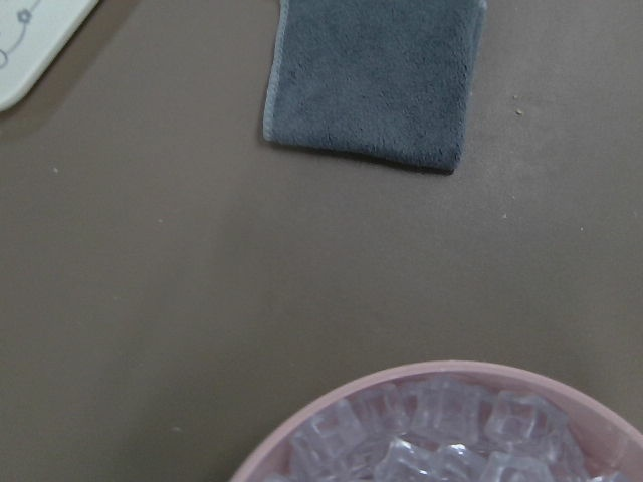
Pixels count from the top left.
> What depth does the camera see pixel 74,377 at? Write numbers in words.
twenty-seven centimetres
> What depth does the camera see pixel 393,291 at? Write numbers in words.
twenty-eight centimetres
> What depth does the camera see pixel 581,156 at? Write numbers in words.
twenty-nine centimetres
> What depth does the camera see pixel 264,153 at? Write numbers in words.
twenty-nine centimetres
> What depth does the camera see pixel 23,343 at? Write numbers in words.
twenty-eight centimetres
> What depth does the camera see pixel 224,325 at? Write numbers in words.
twenty-eight centimetres
